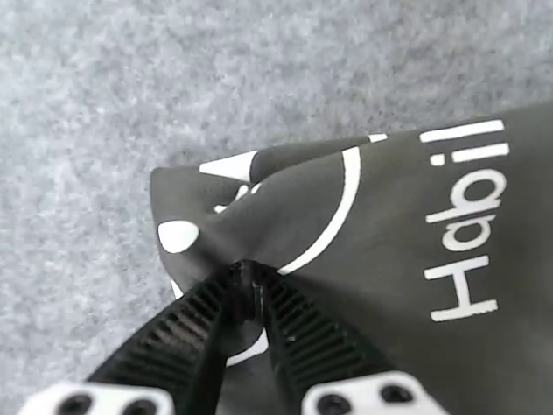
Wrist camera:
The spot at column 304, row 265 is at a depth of 119 mm.
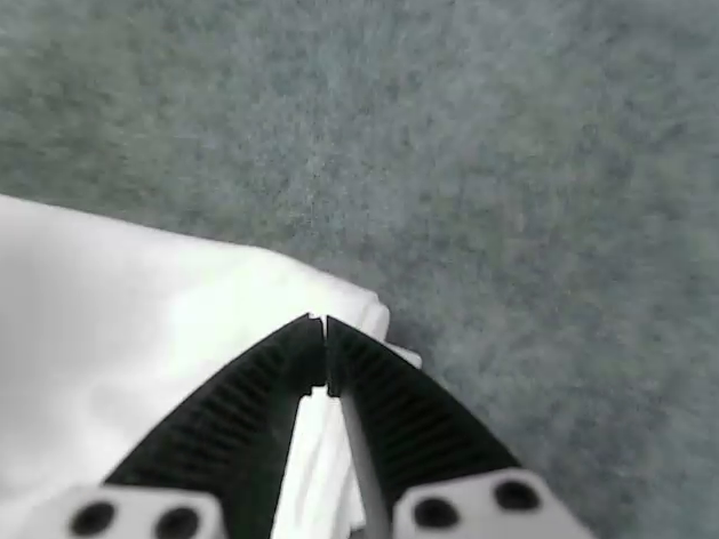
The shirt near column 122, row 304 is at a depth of 176 mm.
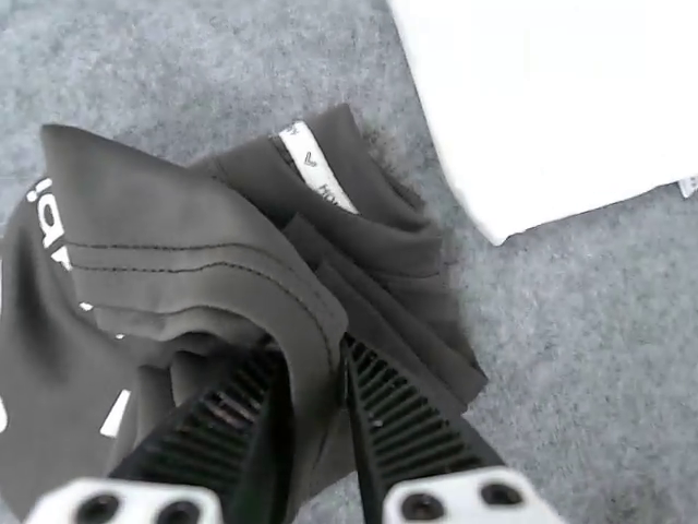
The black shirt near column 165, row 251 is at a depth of 120 mm.
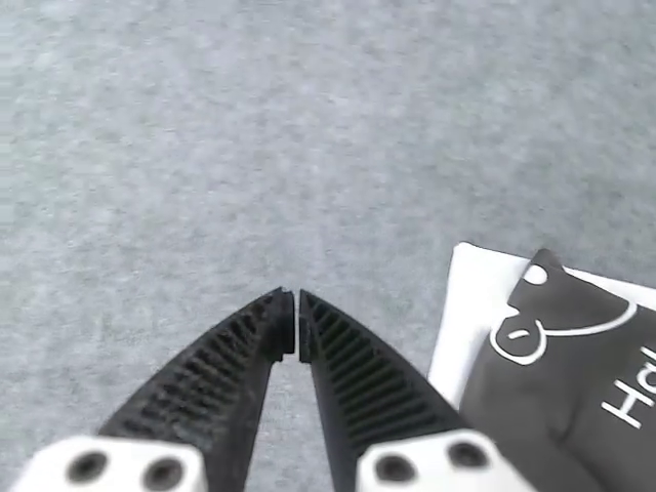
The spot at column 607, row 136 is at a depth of 274 mm.
